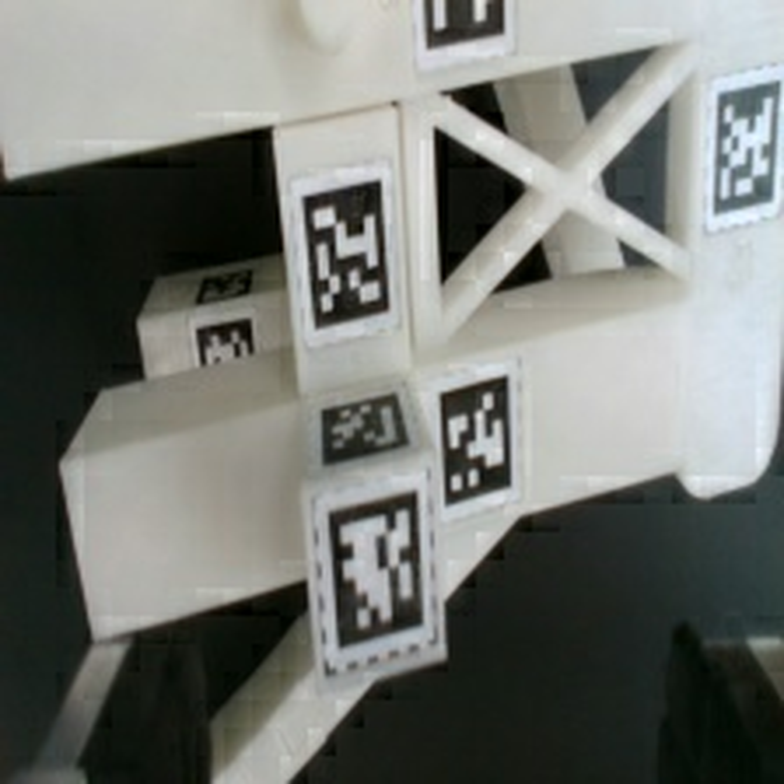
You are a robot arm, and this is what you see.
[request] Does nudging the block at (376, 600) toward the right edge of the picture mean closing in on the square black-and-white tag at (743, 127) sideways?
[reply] yes
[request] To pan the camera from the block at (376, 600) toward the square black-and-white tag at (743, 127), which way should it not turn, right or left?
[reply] left
